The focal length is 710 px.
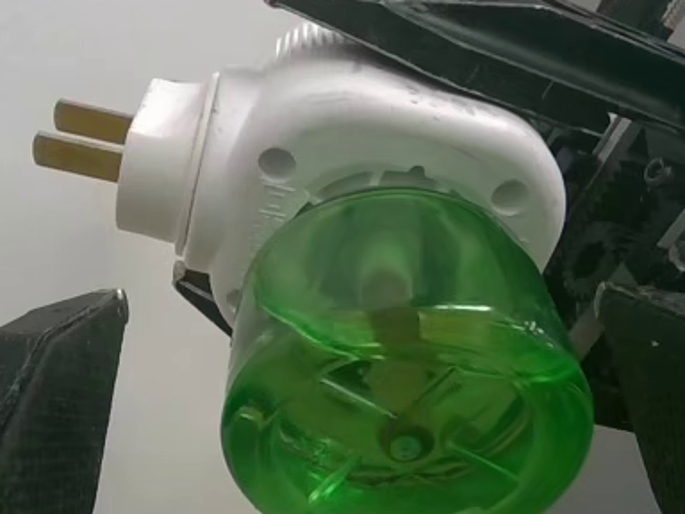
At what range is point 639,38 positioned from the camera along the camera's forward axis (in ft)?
0.338

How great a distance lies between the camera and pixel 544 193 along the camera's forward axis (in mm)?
102

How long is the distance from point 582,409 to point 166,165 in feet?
0.210

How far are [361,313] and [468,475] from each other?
2.7 centimetres

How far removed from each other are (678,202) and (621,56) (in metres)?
0.025

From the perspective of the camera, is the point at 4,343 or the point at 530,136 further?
the point at 530,136

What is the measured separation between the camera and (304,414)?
8.9 cm

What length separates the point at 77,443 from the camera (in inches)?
3.13

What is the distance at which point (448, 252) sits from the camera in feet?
0.304

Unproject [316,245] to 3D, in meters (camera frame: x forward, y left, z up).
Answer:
(0.094, 0.004, 0.002)

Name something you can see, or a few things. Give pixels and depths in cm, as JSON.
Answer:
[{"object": "mosquito repellent heater", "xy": [350, 161], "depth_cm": 9.8}]

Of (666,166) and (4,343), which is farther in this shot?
(666,166)

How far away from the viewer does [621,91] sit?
0.103m

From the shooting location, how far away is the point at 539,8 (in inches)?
3.87

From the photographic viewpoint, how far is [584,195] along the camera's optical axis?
115 mm

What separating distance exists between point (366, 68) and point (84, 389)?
56mm

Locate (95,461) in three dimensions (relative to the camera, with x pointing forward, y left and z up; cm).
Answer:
(8.6, 3.1, -2.5)

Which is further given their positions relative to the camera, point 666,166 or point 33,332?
point 666,166
